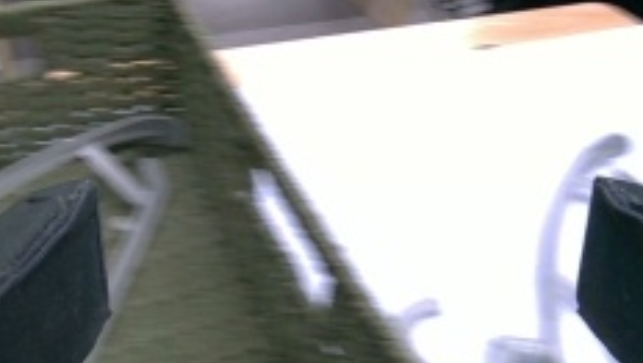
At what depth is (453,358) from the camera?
1.074 feet

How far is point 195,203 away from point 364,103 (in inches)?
7.40

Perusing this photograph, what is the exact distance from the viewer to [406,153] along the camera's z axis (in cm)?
46.1

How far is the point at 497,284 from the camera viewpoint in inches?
14.72

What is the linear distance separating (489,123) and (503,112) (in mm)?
25

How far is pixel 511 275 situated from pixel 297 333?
170 mm

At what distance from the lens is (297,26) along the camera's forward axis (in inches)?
72.83

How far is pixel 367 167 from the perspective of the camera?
0.44 metres

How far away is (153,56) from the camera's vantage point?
379 mm

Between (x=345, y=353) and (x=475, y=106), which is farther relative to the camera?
(x=475, y=106)

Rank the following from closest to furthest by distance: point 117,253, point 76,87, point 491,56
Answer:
point 117,253 → point 76,87 → point 491,56

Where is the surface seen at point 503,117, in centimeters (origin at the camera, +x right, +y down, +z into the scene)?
(15.2, -5.4, 51.9)

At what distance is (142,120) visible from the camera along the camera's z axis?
38.7 centimetres

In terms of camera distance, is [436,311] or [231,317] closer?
[231,317]

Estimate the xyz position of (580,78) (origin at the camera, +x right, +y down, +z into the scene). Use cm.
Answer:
(24.6, -9.8, 59.0)

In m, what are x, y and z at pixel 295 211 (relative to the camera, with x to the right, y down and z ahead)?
(-0.011, 0.012, 0.232)

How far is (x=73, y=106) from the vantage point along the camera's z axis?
373 mm

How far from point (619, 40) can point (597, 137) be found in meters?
0.22

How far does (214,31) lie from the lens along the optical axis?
174.5 centimetres

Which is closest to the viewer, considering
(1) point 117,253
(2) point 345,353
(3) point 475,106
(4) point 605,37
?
(2) point 345,353

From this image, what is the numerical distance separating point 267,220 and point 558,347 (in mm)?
185

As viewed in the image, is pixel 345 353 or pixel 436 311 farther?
pixel 436 311

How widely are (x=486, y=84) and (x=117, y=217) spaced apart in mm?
355
